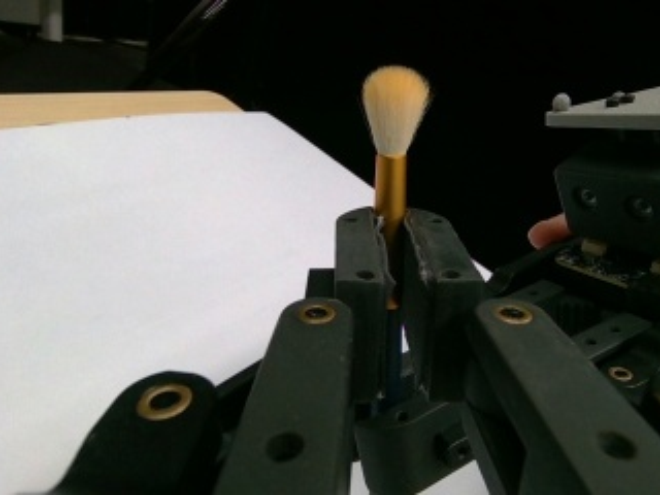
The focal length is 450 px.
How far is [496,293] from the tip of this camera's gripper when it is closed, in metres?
0.071

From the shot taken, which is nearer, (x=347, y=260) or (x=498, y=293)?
(x=347, y=260)

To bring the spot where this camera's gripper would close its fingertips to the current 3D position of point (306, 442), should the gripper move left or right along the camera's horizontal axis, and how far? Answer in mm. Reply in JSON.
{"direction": "left", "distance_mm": 20}

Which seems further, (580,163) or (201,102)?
(201,102)

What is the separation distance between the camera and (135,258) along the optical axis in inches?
12.65

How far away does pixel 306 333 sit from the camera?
7.1 cm

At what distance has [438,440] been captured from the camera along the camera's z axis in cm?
11.6

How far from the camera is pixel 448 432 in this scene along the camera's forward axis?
0.382 ft

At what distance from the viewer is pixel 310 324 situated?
73mm

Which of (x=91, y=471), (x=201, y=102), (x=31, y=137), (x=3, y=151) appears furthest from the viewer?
(x=201, y=102)

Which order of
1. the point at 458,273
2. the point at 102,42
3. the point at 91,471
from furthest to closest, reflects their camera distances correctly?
the point at 102,42, the point at 458,273, the point at 91,471

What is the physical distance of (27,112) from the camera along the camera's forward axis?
45.3cm

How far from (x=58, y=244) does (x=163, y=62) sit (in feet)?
1.604

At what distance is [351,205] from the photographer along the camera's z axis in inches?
19.36

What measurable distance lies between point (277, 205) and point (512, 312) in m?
0.379

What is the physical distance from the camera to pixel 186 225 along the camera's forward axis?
0.370m

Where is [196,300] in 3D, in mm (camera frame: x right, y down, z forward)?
(-90, 36, 312)

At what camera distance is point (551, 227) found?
0.209 metres

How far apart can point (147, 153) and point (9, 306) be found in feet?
0.673

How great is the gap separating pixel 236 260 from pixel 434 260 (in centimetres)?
28.7

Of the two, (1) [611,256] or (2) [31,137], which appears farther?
(2) [31,137]

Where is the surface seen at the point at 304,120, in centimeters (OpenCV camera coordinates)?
(-7.4, -36.8, 130.8)

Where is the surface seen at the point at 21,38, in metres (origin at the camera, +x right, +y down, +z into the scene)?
(-1.264, -0.861, 1.917)

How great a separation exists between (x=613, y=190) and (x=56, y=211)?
1.132 feet

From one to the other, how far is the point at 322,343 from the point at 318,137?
4.148ft

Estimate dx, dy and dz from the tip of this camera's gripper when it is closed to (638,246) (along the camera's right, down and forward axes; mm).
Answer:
(88, -8, 33)

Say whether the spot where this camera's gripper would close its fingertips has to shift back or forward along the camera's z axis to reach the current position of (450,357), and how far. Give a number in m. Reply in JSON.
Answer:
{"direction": "back", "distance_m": 0.032}
